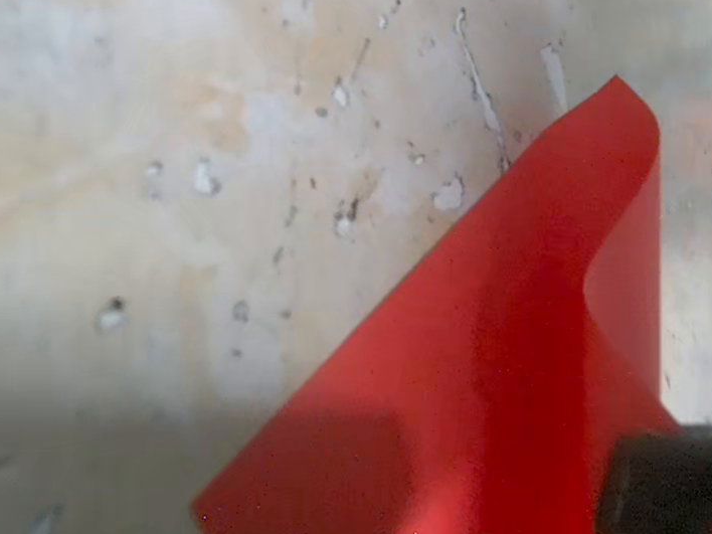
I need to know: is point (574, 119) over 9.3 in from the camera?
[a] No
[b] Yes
a

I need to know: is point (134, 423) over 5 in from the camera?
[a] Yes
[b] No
b

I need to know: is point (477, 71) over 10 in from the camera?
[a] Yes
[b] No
b

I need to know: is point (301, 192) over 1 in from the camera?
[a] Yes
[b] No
a

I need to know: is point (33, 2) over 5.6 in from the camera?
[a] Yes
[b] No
b

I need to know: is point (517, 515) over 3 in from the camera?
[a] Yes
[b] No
a

